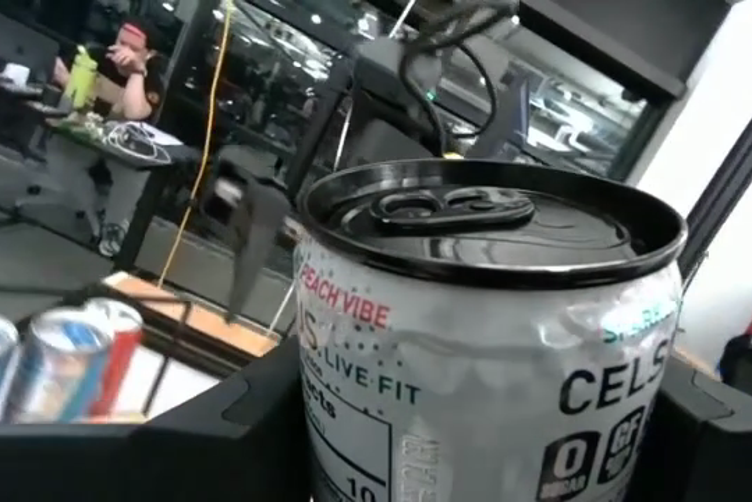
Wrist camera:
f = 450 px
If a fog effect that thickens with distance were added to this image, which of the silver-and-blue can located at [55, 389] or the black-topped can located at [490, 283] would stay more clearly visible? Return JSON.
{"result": "the black-topped can"}
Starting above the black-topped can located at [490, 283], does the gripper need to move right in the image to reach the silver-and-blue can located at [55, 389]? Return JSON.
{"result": "no"}
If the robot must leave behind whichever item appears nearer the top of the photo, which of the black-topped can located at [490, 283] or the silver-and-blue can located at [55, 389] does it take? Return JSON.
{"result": "the silver-and-blue can"}
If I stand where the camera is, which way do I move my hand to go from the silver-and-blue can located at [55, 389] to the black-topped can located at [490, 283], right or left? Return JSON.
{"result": "right"}
